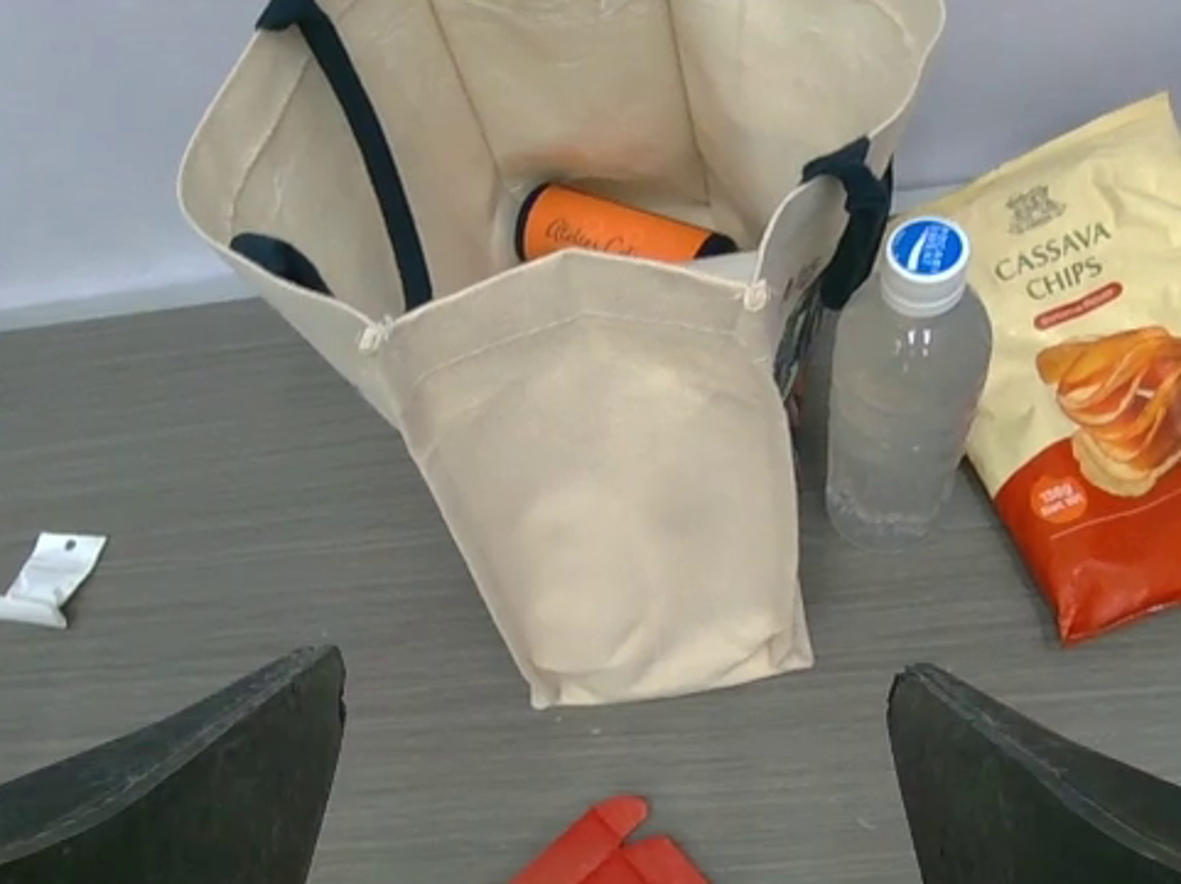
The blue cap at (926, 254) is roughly 2.7 cm across.
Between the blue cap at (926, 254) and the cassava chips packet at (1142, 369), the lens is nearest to the blue cap.
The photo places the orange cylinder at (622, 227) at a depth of 58.0 cm.
